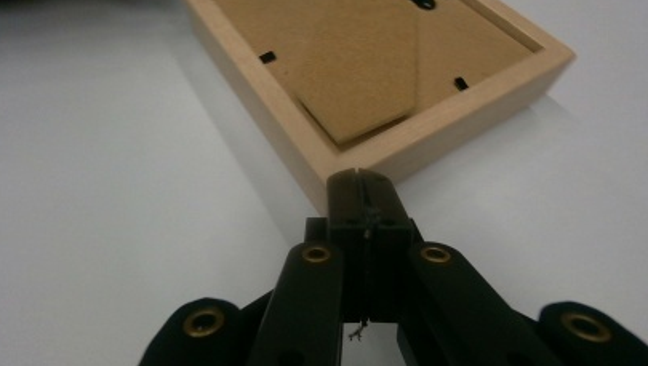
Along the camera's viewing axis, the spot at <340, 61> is 5.7 inches out.
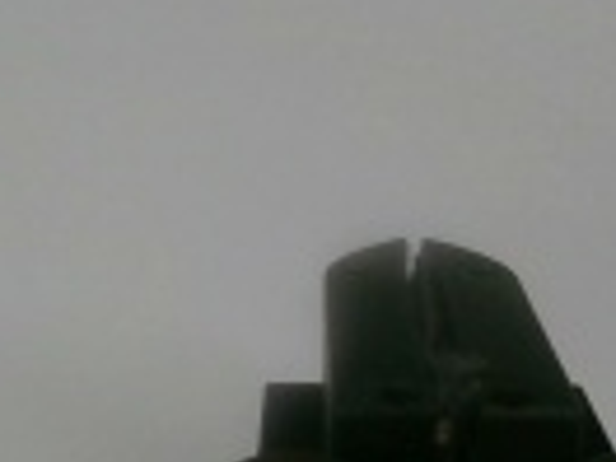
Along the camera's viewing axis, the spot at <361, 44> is 10.8 inches out.
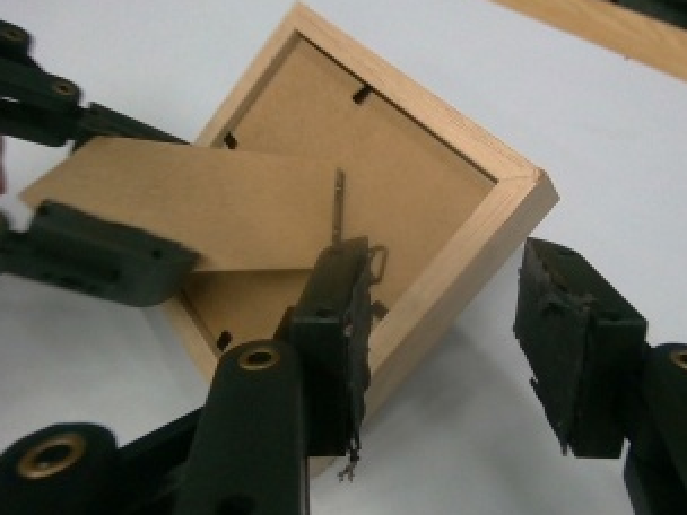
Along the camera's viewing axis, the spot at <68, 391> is 7.8 inches out.
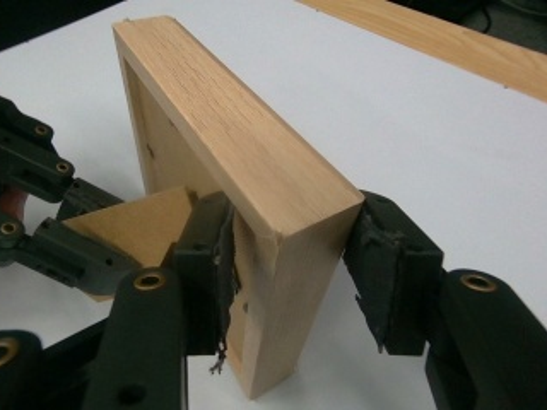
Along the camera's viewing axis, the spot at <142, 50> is 5.6 inches out.
